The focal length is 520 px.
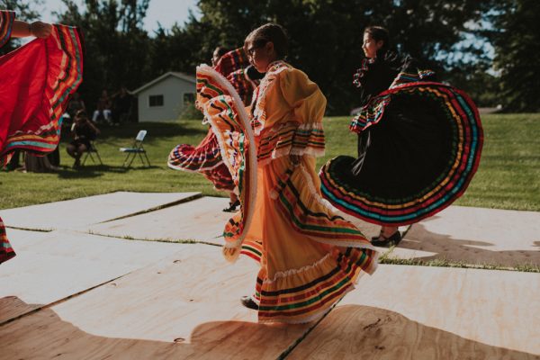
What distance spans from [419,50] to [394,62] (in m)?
35.2

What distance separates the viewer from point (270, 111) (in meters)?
2.85

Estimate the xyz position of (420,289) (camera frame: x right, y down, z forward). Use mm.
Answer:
(968, 702, 3336)

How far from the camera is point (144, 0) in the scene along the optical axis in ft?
154

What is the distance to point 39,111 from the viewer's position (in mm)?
3143

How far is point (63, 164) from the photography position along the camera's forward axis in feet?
44.3

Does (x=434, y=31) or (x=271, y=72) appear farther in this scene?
(x=434, y=31)

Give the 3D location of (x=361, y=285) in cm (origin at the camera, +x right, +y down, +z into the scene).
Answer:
(60, 70, 343)

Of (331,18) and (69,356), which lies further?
(331,18)

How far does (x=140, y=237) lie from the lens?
4.78m

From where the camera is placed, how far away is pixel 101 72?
3038 cm

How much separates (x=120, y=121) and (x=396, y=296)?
2278cm

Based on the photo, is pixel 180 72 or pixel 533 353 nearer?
pixel 533 353

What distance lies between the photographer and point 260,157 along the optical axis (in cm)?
285

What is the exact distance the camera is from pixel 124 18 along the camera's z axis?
45500mm

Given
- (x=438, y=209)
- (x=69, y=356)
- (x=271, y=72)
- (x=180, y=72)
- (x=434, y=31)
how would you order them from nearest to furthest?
(x=69, y=356) < (x=271, y=72) < (x=438, y=209) < (x=434, y=31) < (x=180, y=72)

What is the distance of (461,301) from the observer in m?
3.12

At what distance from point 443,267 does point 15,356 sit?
282 centimetres

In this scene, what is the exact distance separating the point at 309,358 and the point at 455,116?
2273mm

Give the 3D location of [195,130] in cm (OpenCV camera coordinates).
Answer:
(-279, -188, 1953)

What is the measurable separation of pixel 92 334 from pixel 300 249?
1155 millimetres

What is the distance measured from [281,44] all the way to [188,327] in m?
1.64

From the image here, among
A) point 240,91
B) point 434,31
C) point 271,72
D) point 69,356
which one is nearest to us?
point 69,356
